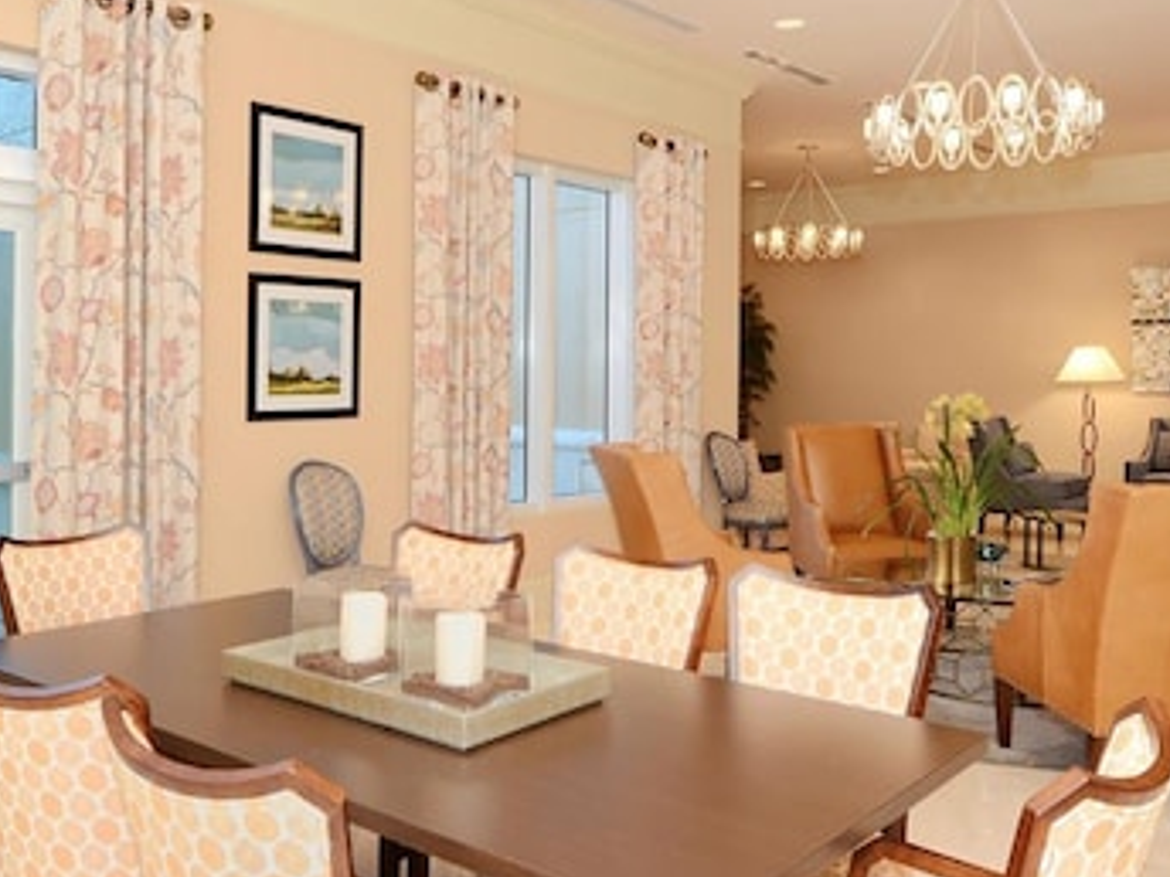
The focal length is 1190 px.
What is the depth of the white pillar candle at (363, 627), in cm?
234.0
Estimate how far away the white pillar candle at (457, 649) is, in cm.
217.6
